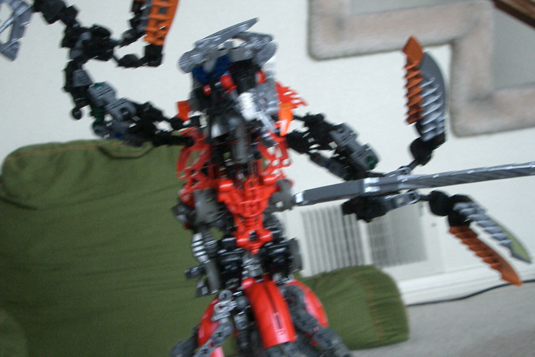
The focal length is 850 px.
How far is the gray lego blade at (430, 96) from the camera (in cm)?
57.5
